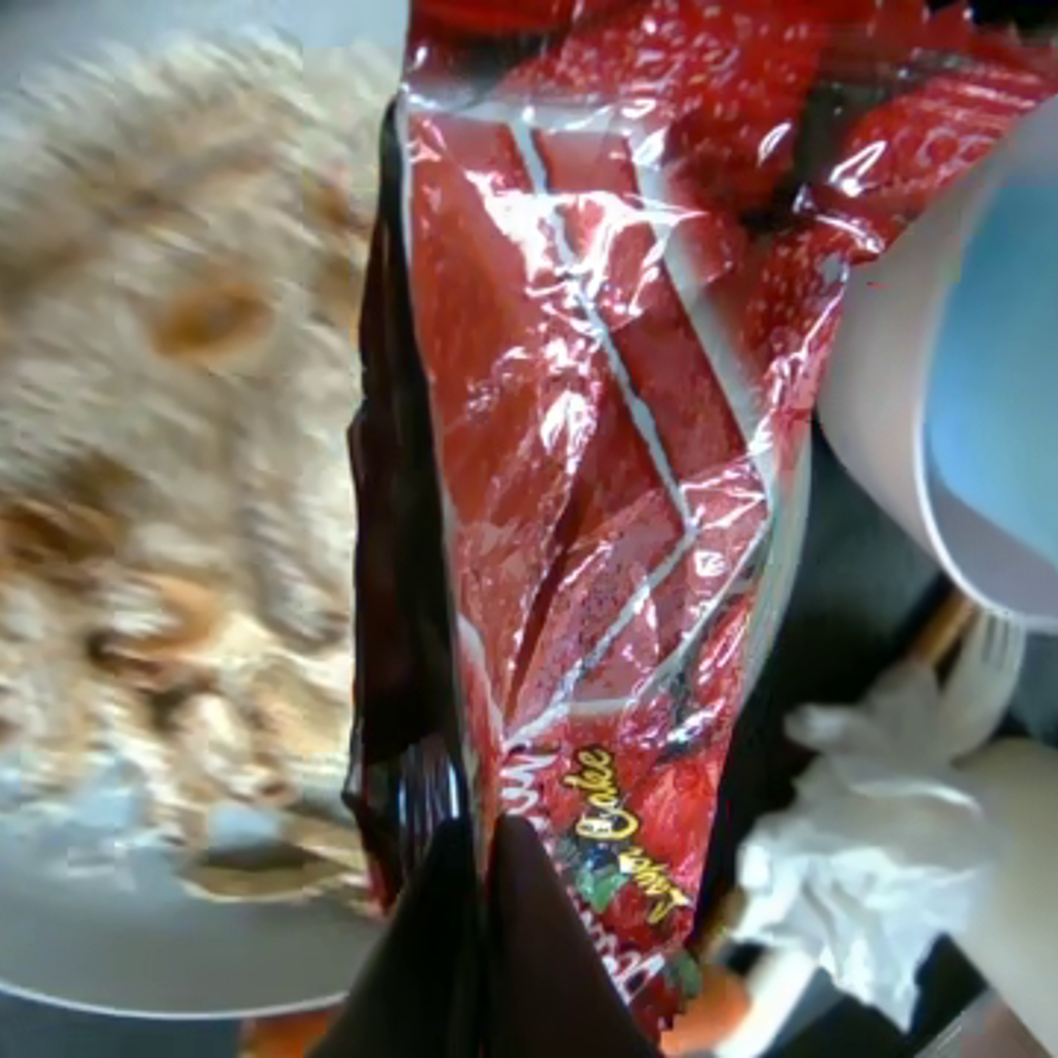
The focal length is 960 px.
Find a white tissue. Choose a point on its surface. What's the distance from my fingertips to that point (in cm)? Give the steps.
Where the fingertips would meet: at (483, 867), depth ≈ 9.5 cm
White tissue: at (865, 862), depth ≈ 21.1 cm
Ahead = object depth − fingertip depth = 21.1 − 9.5 = 11.6 cm
Right of the fingertips ≈ 8.4 cm
Down from the fingertips ≈ 4.0 cm
Total distance = √(ahead² + right² + down²) = √(11.6² + 8.4² + 4.0²) = 14.9 cm
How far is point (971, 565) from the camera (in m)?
0.181
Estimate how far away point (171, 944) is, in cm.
18.8
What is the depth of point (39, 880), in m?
0.176
